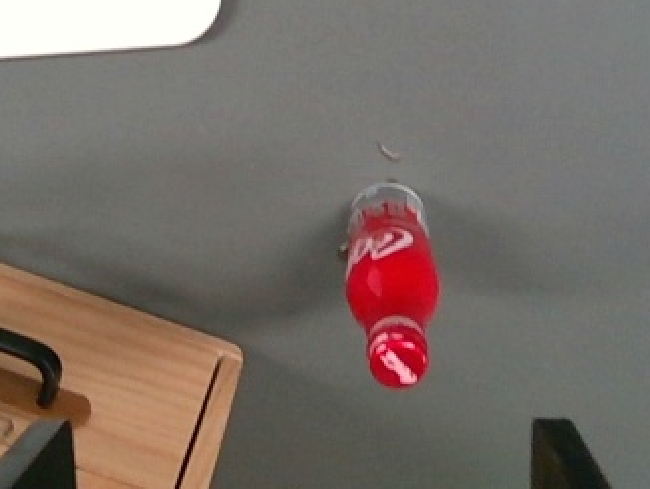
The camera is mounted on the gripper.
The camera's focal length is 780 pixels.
Find the real distance, not the image one, between the coke bottle @ (391,280) and pixel (389,431). Answer in millimetres.

232

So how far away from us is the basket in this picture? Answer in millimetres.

Not in this picture

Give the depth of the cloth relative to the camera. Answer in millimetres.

Not found

